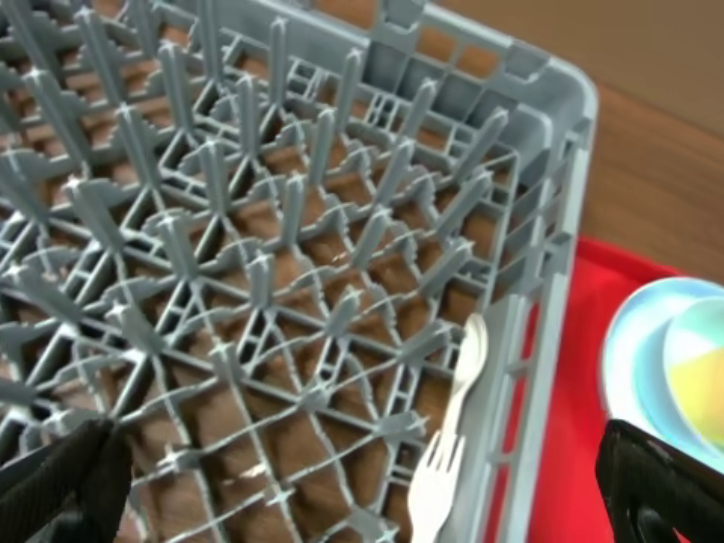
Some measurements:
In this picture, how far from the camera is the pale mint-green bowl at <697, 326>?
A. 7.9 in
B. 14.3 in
B
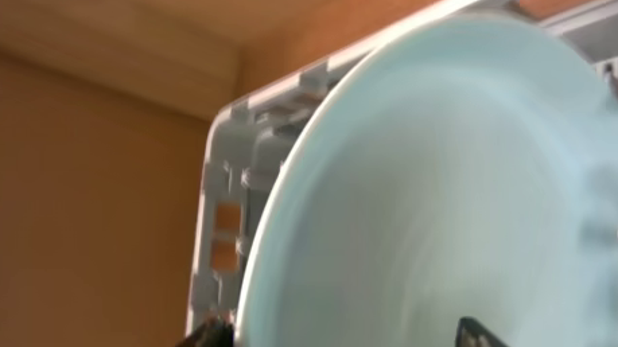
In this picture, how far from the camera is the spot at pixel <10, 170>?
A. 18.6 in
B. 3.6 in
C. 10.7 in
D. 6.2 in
A
